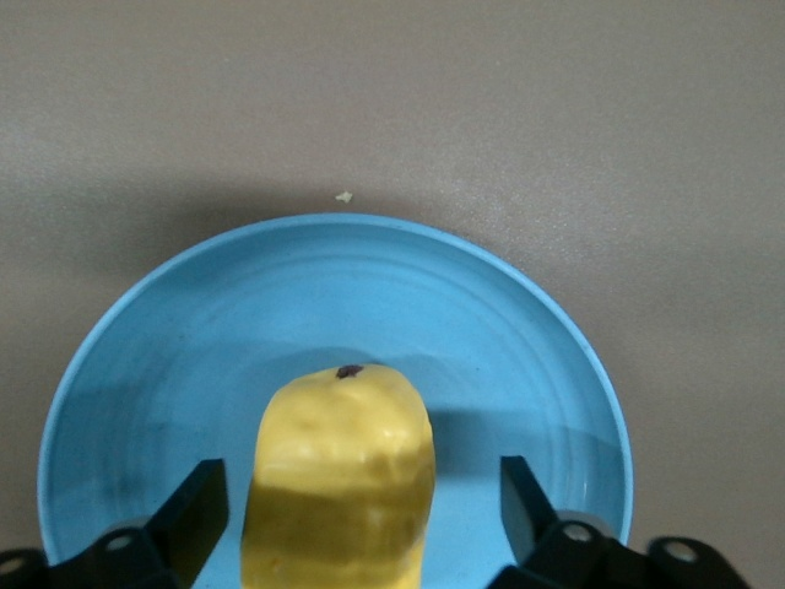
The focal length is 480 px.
1. Please report the left/right offset of the tiny crumb from the gripper. (Unit: cm)
0.6 to the left
2. Distance from the end of the fingers to the potato, please. (Unit: cm) Digits only.
3.9
